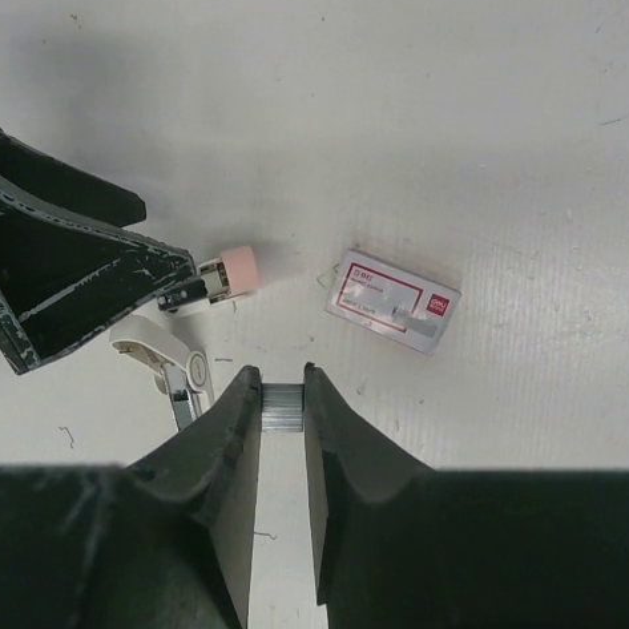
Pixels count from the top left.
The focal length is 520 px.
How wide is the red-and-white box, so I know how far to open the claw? Roughly 3.7 cm.
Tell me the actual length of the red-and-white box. Roughly 6.6 cm.
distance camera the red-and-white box Roughly 28.9 cm.
